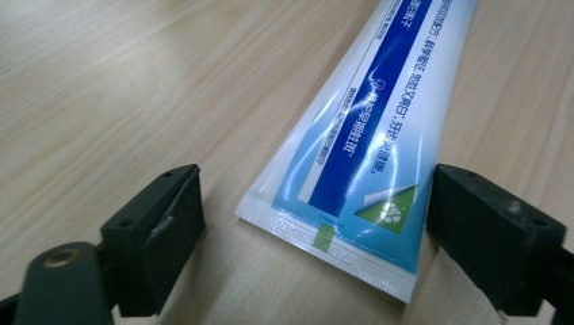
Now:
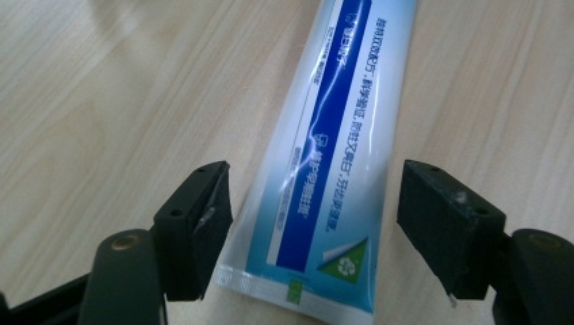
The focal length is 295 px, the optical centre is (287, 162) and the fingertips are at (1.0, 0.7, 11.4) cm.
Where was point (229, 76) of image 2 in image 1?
[289, 50]
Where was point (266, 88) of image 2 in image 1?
[323, 64]
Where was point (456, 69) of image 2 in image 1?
[511, 71]
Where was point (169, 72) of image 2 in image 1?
[232, 41]
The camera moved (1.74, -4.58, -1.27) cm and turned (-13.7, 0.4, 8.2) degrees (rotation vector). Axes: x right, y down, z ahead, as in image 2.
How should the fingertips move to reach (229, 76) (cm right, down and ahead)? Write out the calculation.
Same point in image 1: (289, 50)
Lens distortion: small
Corrected for the turn = (289, 50) rotated by (13.7, -0.4, -8.2) degrees = (263, -39)
Disparity in y = -39 - 76 = -115 px
Pixels from centre = -39 - 162 = -201 px
Depth = (focal length × move down - pixels from centre × move ahead) / disparity = (295 × (-4.58) - (-201) × (-1.27)) / (-115) = (-1351.1 - 255.27) / (-115) = -1606.37 / (-115) = 14.0 cm
Right of the camera = (x - centre x) × depth / focal length = (229 - 287) × 14.0 / 295 = -2.8 cm
Down from the camera = (y - centre y) × depth / focal length = (76 - 162) × 14.0 / 295 = -4.1 cm
Offset = (right, down, depth) - fingertips = (-2.8, -4.1, 14.0) - (1.0, 0.7, 11.4) = (-3.8, -4.8, 2.6) cm
Between the fingers? no
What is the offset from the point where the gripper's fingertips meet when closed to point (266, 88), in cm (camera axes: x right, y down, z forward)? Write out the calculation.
Same point in image 1: (323, 64)
Lens distortion: small
Corrected for the turn = (323, 64) rotated by (13.7, -0.4, -8.2) degrees = (304, -27)
Disparity in y = -27 - 88 = -115 px
Pixels from centre = -27 - 162 = -189 px
Depth = (focal length × move down - pixels from centre × move ahead) / disparity = (295 × (-4.58) - (-189) × (-1.27)) / (-115) = (-1351.1 - 240.03) / (-115) = -1591.13 / (-115) = 13.8 cm
Right of the camera = (x - centre x) × depth / focal length = (266 - 287) × 13.8 / 295 = -1.0 cm
Down from the camera = (y - centre y) × depth / focal length = (88 - 162) × 13.8 / 295 = -3.5 cm
Offset = (right, down, depth) - fingertips = (-1.0, -3.5, 13.8) - (1.0, 0.7, 11.4) = (-2.0, -4.2, 2.4) cm
Between the fingers? no
